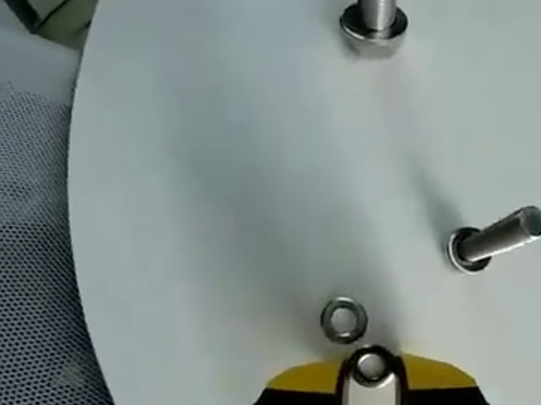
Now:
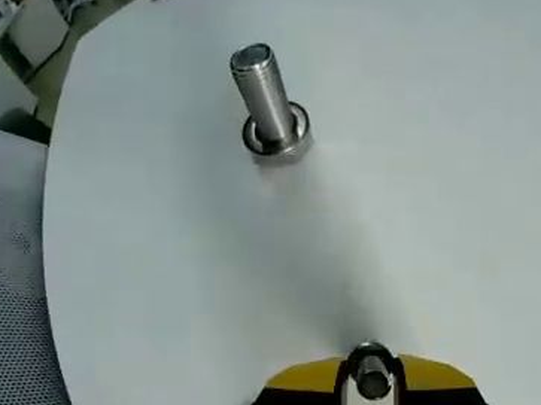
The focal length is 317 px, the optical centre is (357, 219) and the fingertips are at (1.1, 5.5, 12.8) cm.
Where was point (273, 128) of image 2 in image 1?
[377, 17]
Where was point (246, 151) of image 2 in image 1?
[337, 40]
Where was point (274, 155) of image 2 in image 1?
[373, 41]
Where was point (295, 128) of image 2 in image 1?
[396, 24]
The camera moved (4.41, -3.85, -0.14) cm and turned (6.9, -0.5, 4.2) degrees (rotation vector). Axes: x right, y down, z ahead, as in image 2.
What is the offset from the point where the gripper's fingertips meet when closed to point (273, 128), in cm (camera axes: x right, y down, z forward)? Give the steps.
Match in image 1: (377, 17)
Lens distortion: large, but it has little effect on this depth
Corrected for the turn = (377, 17) rotated by (-6.9, 0.5, -4.2) degrees = (366, 66)
Parallax in x = 366 - 273 = 93 px
Pixels from centre = 366 - 357 = 9 px
Depth = (focal length * move right - pixels from centre * move ahead) / parallax = (317 * 4.41 - 9 * (-0.14)) / 93 = (1397.97 - (-1.26)) / 93 = 1399.23 / 93 = 15.0 cm
Right of the camera: about -4.2 cm
Down from the camera: about -4.6 cm
From the fingertips = (right, down, depth) - fingertips = (-4.2, -4.6, 15.0) - (1.1, 5.5, 12.8) = (-5.3, -10.1, 2.2) cm
Would the fingertips close on that exact spot? no
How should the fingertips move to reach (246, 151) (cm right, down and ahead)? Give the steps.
Match in image 1: (337, 40)
Lens distortion: large, but it has little effect on this depth
Corrected for the turn = (337, 40) rotated by (-6.9, 0.5, -4.2) degrees = (330, 89)
Parallax in x = 330 - 246 = 84 px
Pixels from centre = 330 - 357 = -27 px
Depth = (focal length * move right - pixels from centre * move ahead) / parallax = (317 * 4.41 - (-27) * (-0.14)) / 84 = (1397.97 - 3.78) / 84 = 1394.19 / 84 = 16.6 cm
Right of the camera: about -6.2 cm
Down from the camera: about -3.8 cm
From the fingertips = (right, down, depth) - fingertips = (-6.2, -3.8, 16.6) - (1.1, 5.5, 12.8) = (-7.3, -9.3, 3.8) cm
Would the fingertips close on that exact spot? no
